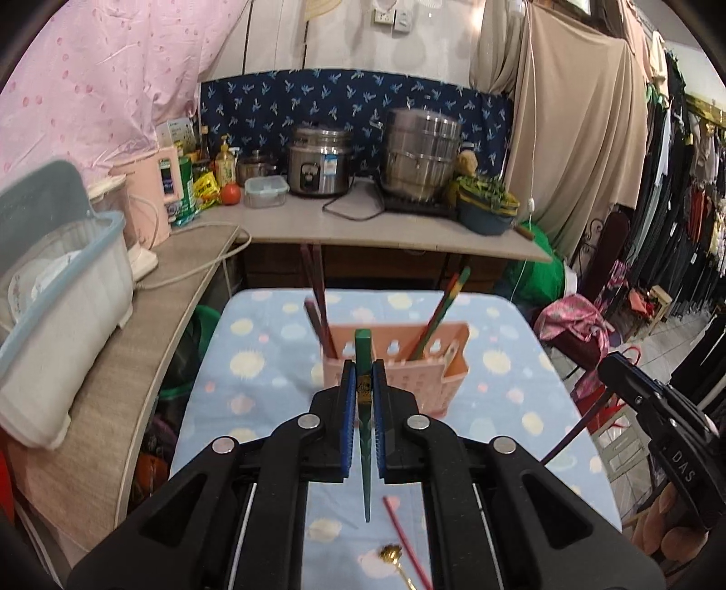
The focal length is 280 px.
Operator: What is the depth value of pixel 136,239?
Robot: 48.1 cm
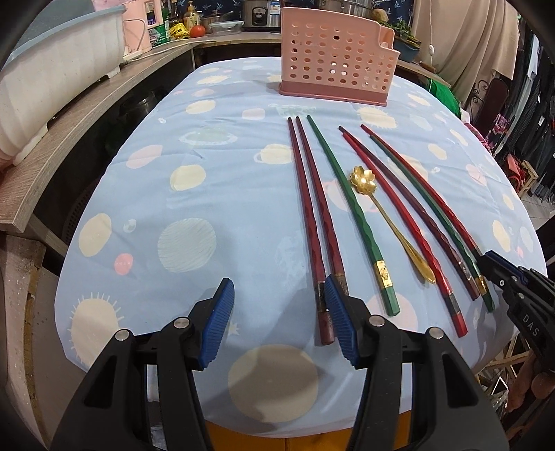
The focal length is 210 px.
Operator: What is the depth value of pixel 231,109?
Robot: 25.5 cm
